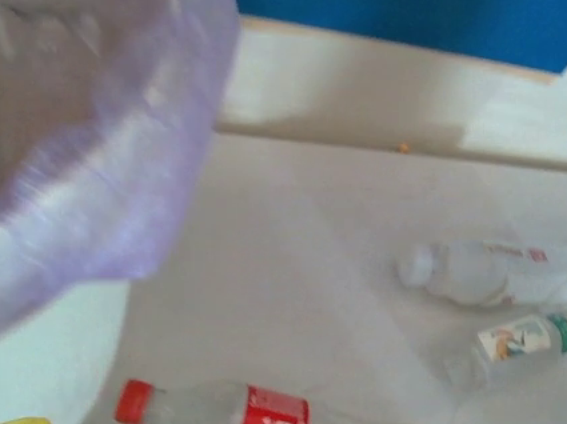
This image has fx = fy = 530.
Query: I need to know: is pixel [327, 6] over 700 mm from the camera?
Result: No
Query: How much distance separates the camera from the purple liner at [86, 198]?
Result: 133 mm
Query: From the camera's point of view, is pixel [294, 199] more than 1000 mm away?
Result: No
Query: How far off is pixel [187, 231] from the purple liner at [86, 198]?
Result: 362 mm
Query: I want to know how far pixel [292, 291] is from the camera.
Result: 481 mm
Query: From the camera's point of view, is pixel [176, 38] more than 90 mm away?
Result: Yes
